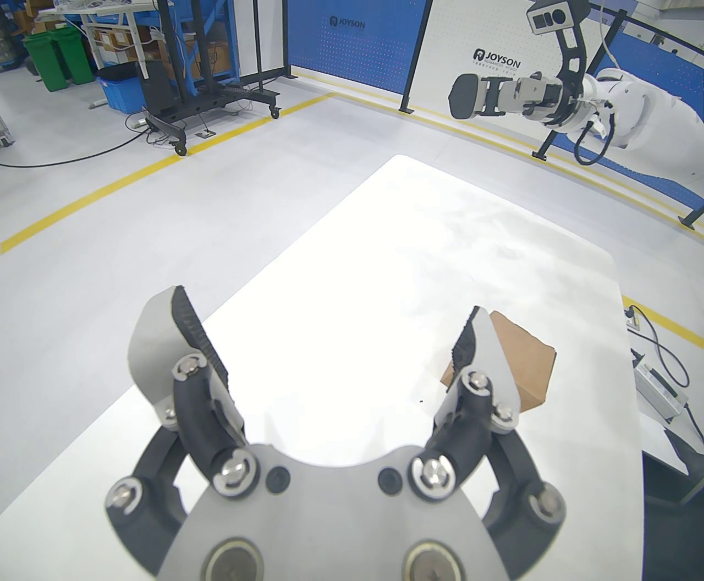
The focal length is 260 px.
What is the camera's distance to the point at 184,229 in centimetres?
131.2

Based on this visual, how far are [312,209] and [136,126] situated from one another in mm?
1652

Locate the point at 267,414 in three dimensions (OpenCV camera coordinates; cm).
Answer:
(-7.4, 12.6, 27.8)

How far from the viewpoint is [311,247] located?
1.470 feet

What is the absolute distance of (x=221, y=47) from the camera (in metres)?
2.246

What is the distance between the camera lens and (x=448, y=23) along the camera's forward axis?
2116 mm

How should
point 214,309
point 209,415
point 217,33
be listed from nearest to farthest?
point 209,415
point 214,309
point 217,33

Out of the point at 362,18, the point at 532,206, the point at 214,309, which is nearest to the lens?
the point at 214,309

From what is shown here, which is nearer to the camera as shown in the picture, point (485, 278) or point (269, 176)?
point (485, 278)

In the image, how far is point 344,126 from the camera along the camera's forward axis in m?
2.353

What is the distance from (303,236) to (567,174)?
3.143 metres

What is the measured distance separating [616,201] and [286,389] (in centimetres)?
336.3

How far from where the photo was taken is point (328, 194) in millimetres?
1646

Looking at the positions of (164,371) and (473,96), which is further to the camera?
(473,96)

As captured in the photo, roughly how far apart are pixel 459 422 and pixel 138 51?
2762 mm

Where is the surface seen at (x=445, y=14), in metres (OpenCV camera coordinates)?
(0.943, -2.420, 2.074)

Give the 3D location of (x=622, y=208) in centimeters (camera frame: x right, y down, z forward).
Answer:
(252.5, -76.6, 212.6)

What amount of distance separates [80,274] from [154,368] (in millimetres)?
1464

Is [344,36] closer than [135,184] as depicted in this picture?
No

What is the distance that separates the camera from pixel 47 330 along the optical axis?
2.998ft

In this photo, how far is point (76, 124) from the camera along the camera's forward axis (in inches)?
76.09

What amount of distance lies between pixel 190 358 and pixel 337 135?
253.5 centimetres

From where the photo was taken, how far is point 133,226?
1.290 meters
